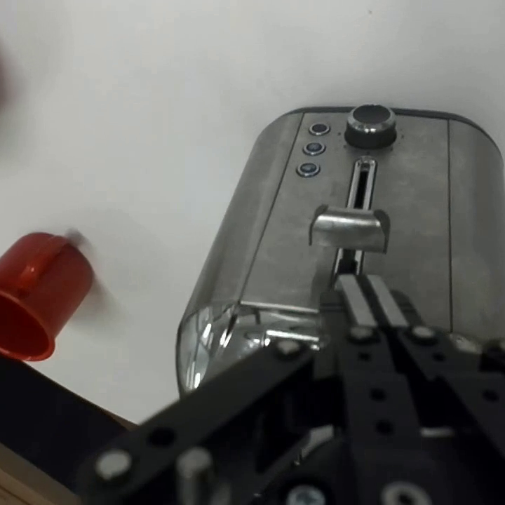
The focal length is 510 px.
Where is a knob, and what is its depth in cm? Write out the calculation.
Pixel: (370, 126)
Edges: (346, 126), (395, 126)
Span in the image = 395 − 346 = 49 px
Physical span ≈ 2.6 cm
Distance from the camera = focal length × physical span ÷ span in the image = 510 × 2.6 ÷ 49 = 27.1 cm
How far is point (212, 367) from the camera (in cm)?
22.7
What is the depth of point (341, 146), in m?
0.290
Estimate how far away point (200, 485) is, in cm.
8.7
